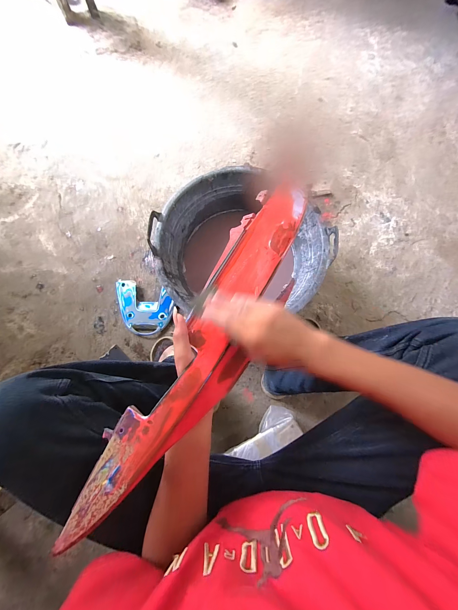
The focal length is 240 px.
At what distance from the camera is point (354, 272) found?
0.810 meters

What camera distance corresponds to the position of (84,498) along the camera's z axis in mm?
261

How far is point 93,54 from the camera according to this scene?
41.03 inches

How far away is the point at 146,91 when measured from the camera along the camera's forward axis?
102.1 cm

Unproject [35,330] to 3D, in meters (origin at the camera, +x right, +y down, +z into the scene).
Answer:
(-0.611, 0.083, 0.749)

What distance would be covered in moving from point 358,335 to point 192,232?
0.558 meters

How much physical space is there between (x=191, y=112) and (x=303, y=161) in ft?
1.698

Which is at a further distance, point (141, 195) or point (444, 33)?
point (444, 33)

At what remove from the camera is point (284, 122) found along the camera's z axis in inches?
39.08

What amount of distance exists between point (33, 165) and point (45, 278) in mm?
498

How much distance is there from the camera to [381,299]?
785 mm

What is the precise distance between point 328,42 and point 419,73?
0.428 metres

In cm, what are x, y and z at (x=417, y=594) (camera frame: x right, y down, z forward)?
(14.8, 22.8, 18.2)

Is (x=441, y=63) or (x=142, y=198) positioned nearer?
(x=142, y=198)

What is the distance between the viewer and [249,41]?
1.104m

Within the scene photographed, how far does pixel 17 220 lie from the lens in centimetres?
86.5

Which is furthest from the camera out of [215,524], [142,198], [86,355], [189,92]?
[189,92]

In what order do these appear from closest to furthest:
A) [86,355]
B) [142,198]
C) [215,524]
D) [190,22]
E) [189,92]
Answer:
[215,524]
[86,355]
[142,198]
[189,92]
[190,22]

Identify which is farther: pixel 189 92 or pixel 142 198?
pixel 189 92

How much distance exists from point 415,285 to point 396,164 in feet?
1.644

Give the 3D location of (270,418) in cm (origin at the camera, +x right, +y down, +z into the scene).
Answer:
(11.2, 30.6, 62.6)

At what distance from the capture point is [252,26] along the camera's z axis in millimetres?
1131

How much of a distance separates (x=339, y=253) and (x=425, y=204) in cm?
40.7
